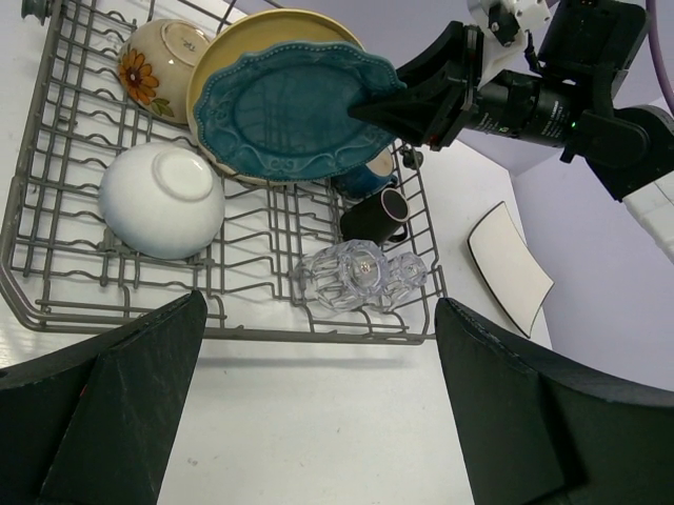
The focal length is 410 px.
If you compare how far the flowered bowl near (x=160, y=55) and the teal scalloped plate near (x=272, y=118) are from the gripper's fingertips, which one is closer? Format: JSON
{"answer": "teal scalloped plate"}
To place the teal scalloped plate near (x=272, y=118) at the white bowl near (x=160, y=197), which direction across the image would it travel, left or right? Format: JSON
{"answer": "left"}
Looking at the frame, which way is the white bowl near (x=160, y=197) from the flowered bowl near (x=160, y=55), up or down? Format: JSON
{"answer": "down"}
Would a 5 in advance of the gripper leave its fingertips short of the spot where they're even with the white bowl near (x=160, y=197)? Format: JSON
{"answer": true}
